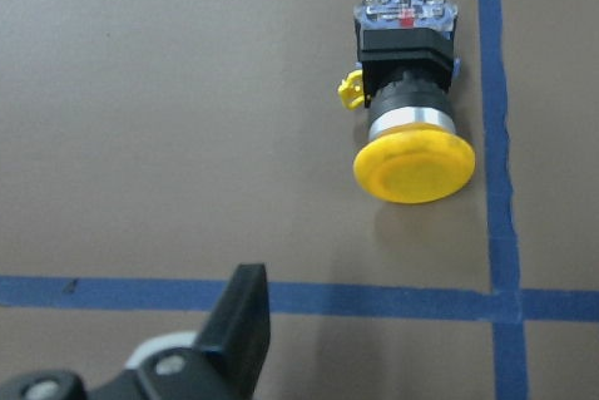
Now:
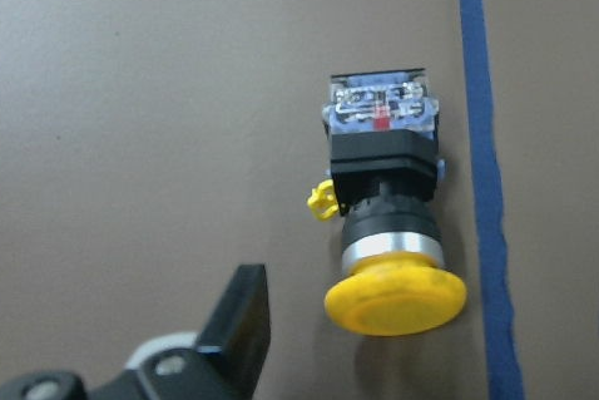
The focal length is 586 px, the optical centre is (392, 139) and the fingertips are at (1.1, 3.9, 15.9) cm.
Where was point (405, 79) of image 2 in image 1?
out of view
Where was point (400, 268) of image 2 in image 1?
[422, 131]
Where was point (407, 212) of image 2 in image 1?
[428, 93]
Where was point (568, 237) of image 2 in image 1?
[563, 134]
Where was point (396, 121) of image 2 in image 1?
[419, 21]
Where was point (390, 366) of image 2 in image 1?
[404, 229]
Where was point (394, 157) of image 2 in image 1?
[417, 49]
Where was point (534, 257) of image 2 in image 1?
[533, 148]
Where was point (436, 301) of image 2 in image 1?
[450, 164]
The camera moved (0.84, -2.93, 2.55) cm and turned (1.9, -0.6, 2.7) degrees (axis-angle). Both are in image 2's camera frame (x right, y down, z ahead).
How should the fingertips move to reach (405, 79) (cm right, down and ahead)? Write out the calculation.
In image 1: out of view, so can't triangulate
Depth by eye ~ 19.0 cm
Right of the camera = (x - centre x) * depth / focal length = (405 - 392) * 19.0 / 586 = 0.4 cm
Down from the camera = (y - centre y) * depth / focal length = (79 - 139) * 19.0 / 586 = -1.9 cm
Offset = (right, down, depth) - fingertips = (0.4, -1.9, 19.0) - (1.1, 3.9, 15.9) = (-0.7, -5.8, 3.1) cm
If I closed now, would that point be between the fingertips? no
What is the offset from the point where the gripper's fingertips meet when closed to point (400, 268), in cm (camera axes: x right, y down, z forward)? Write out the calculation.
In image 1: (422, 131)
Lens distortion: small
Without the rotation = (422, 131) rotated by (-1.9, 0.6, -2.7) degrees = (428, 149)
Parallax in y = 149 - 268 = -119 px
Pixels from centre = 149 - 139 = 10 px
Depth = (focal length * move down - pixels from centre * move ahead) / parallax = (586 * (-2.93) - 10 * 2.55) / (-119) = (-1716.98 - 25.5) / (-119) = -1742.48 / (-119) = 14.6 cm
Right of the camera = (x - centre x) * depth / focal length = (400 - 392) * 14.6 / 586 = 0.2 cm
Down from the camera = (y - centre y) * depth / focal length = (268 - 139) * 14.6 / 586 = 3.2 cm
Offset = (right, down, depth) - fingertips = (0.2, 3.2, 14.6) - (1.1, 3.9, 15.9) = (-0.9, -0.7, -1.3) cm
If I closed now, would that point be between the fingertips? yes
